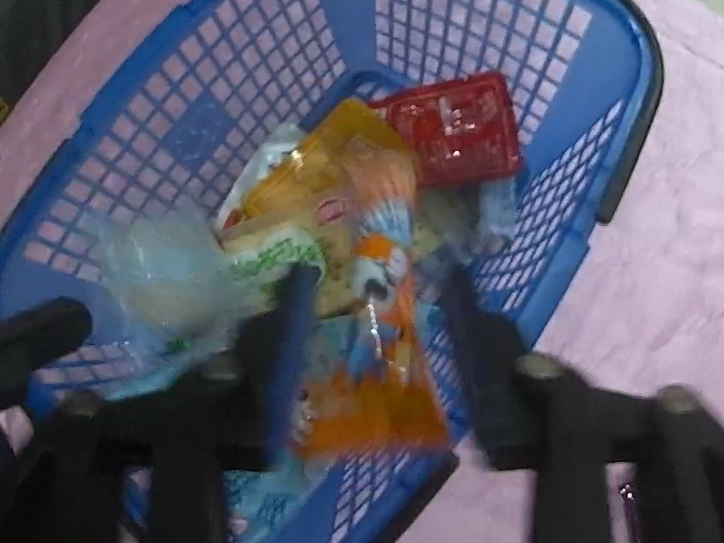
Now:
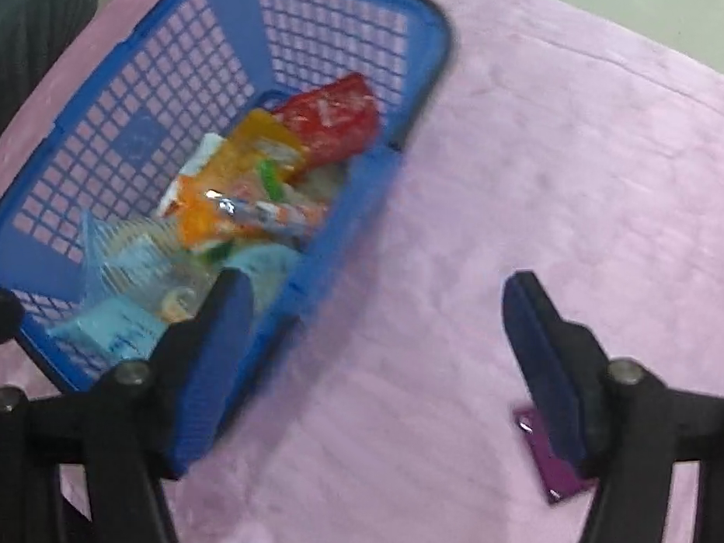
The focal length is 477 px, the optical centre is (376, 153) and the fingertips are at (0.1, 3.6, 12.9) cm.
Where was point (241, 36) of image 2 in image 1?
[339, 1]
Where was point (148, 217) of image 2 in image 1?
[204, 232]
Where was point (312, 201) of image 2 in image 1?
[422, 231]
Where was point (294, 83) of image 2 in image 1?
[399, 66]
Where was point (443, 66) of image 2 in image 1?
[649, 94]
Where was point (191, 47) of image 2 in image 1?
[276, 14]
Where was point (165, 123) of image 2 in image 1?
[232, 112]
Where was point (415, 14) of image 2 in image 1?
[608, 14]
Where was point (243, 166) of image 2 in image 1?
[333, 175]
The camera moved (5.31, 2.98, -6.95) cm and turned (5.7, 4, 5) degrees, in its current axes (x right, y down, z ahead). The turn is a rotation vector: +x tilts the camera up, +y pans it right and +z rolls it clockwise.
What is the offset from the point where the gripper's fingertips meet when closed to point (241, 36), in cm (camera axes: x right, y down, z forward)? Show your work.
In image 1: (339, 1)
Lens distortion: too large to triangulate
Estimated depth ≈ 32.4 cm
Right of the camera ≈ -9.7 cm
Down from the camera ≈ -8.4 cm
From the fingertips = (right, down, depth) − fingertips = (-9.7, -8.4, 32.4) − (0.1, 3.6, 12.9) = (-9.8, -12.0, 19.5) cm
Between the fingers? no
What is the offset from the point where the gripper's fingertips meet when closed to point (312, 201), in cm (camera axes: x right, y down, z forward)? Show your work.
In image 1: (422, 231)
Lens distortion: small
Without the rotation = (422, 231) rotated by (-5.7, -4, -5) degrees = (398, 277)
Parallax in x = 398 − 312 = 86 px
Pixels from centre = 398 − 376 = 22 px
Depth = (focal length × move right − pixels from centre × move ahead) / parallax = (477 × 5.31 − 22 × (-6.95)) / 86 = (2532.87 − (-152.9)) / 86 = 2685.77 / 86 = 31.2 cm
Right of the camera = (x − centre x) × depth / focal length = (312 − 376) × 31.2 / 477 = -4.2 cm
Down from the camera = (y − centre y) × depth / focal length = (201 − 153) × 31.2 / 477 = 3.1 cm
From the fingertips = (right, down, depth) − fingertips = (-4.2, 3.1, 31.2) − (0.1, 3.6, 12.9) = (-4.3, -0.5, 18.3) cm
Between the fingers? no
